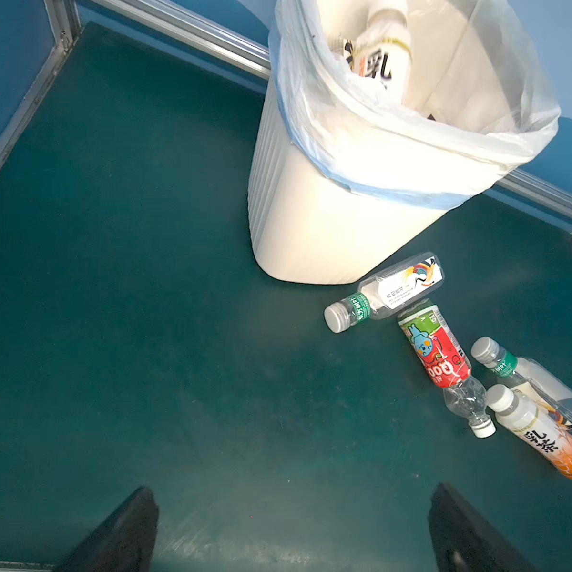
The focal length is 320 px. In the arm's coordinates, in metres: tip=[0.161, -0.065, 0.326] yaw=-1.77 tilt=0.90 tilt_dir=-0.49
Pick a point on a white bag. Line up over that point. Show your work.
White bag: pixel (402, 158)
Where the gripper would land: (199, 448)
Gap right in the image ≈ 0.122 m
Gap up in the image ≈ 0.216 m
Image right, in the arm's axes = (cos(yaw), sin(yaw)) = (cos(-1.77), sin(-1.77)) = (-0.198, -0.980)
Image up, in the arm's axes = (-sin(yaw), cos(yaw)) = (0.980, -0.198)
Move = gap right × image right + gap up × image up = 0.122 × (-0.198, -0.980) + 0.216 × (0.980, -0.198) = (0.188, -0.162) m
New position = tip + move = (0.161, -0.065) + (0.188, -0.162) = (0.349, -0.227) m
Distance to move = √(0.188² + (-0.162)²) = 0.248 m
Lined up before moving (within 0.02 m)? 0.248 ≥ 0.02, so no
